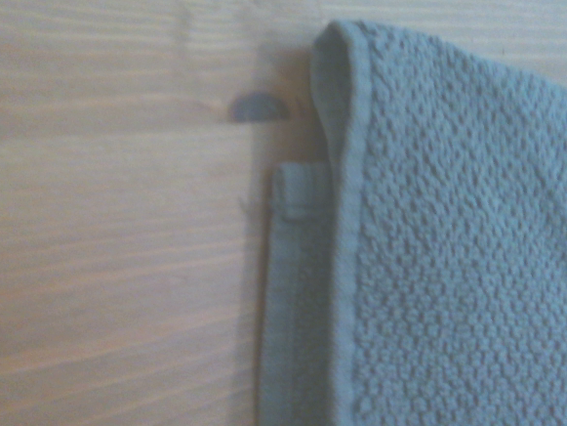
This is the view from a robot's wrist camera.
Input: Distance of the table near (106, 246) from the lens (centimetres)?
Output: 13.8cm
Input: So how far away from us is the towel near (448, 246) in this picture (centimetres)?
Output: 16.3cm
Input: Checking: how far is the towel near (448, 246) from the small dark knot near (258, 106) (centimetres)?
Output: 6.5cm
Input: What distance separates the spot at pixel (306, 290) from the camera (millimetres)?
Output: 157mm
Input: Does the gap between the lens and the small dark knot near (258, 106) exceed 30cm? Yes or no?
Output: no
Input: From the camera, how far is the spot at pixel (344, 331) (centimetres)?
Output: 14.8cm
